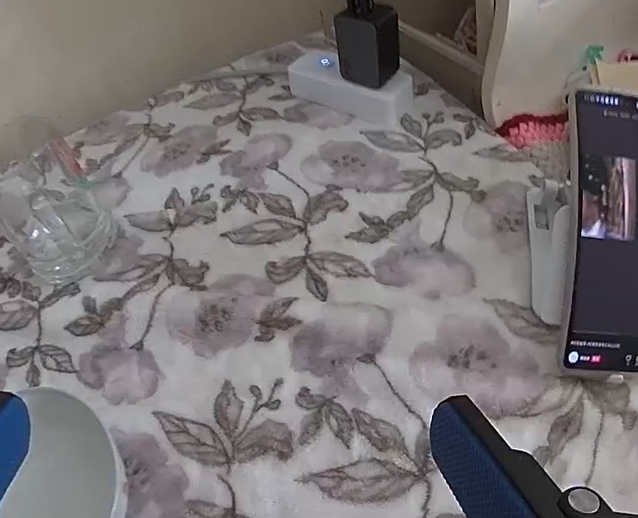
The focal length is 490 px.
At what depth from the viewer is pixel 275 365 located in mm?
284

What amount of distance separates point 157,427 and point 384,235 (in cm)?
19.6

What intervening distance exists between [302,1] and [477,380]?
49.1cm

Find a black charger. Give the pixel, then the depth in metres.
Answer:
(363, 68), 0.386 metres

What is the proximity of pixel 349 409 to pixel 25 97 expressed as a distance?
0.48 meters

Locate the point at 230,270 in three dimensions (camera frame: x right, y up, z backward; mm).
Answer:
(-61, -8, -331)

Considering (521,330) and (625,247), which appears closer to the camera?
(625,247)

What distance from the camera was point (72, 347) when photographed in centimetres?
30.6

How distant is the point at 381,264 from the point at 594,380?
0.16m

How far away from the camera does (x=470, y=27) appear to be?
21.24 inches

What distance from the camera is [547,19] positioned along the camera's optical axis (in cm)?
34.2

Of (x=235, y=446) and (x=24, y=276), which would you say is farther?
(x=24, y=276)

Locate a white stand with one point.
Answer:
(549, 266)

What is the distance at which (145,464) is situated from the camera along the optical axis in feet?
0.82

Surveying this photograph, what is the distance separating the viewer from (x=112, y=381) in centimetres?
28.7

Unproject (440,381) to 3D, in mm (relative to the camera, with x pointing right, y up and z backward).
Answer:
(71, -69, -266)

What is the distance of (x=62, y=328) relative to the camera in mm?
311

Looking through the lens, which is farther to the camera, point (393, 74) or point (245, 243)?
point (393, 74)

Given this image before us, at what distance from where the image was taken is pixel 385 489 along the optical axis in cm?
23.2
